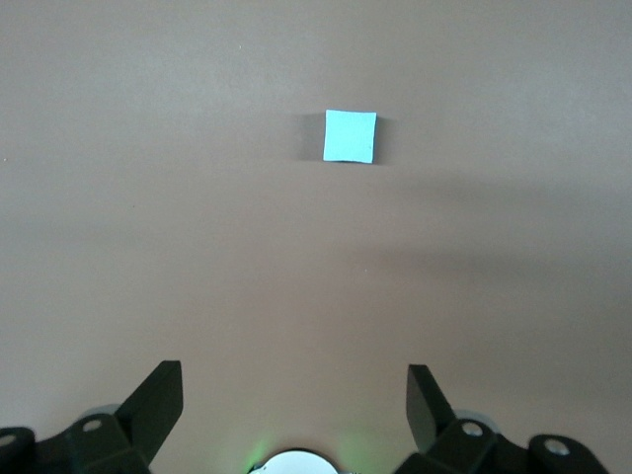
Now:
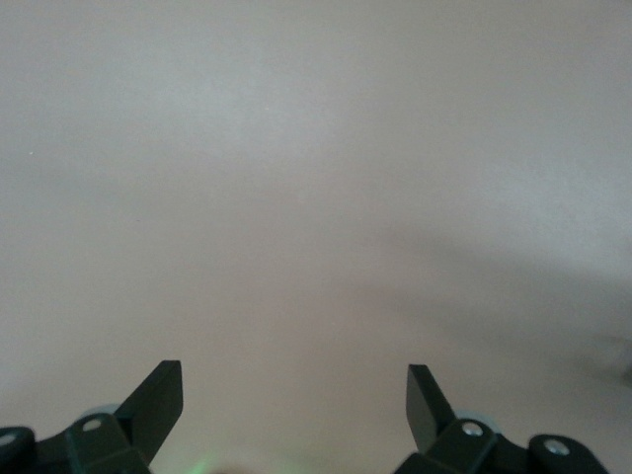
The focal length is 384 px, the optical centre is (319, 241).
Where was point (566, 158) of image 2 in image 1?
[599, 17]
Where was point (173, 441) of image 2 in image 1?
[226, 425]
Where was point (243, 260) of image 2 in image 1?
[252, 223]
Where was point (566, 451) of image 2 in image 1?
on the gripper
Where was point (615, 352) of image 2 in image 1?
out of view
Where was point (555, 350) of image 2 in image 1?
[618, 247]
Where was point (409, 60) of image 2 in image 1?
out of view
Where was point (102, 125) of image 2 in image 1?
[67, 111]
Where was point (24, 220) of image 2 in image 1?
[17, 233]
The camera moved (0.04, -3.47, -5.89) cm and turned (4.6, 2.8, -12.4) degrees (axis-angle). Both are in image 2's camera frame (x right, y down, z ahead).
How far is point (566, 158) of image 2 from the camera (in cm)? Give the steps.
In image 1: (599, 17)
Lens distortion: small
Without the rotation = (599, 17) rotated by (-4.6, -2.8, 12.4) degrees = (597, 121)
Disparity in y = 121 − 158 = -37 px
Pixels from centre = 121 − 241 = -120 px
Depth = (focal length × move down − pixels from centre × move ahead) / disparity = (384 × (-3.47) − (-120) × (-5.89)) / (-37) = (-1332.48 − 706.8) / (-37) = -2039.28 / (-37) = 55.1 cm
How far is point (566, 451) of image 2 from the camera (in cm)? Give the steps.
In image 1: it moves with the camera, so can't triangulate
Depth by eye ≈ 9.4 cm
